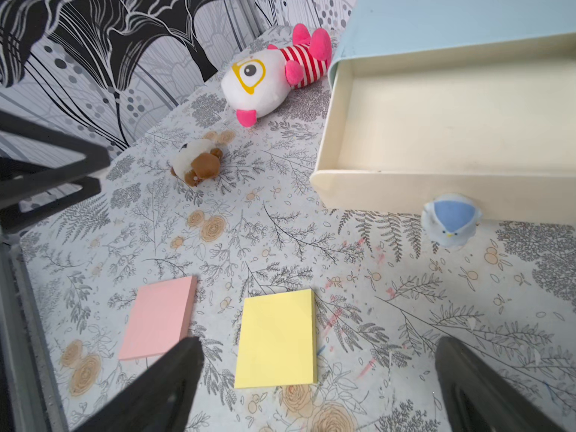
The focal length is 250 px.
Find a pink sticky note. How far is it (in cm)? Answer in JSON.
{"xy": [158, 320], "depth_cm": 29.7}
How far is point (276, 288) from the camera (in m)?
0.284
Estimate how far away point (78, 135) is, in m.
0.527
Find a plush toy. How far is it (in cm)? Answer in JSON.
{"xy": [261, 78], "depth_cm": 40.1}
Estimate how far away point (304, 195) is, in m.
0.343
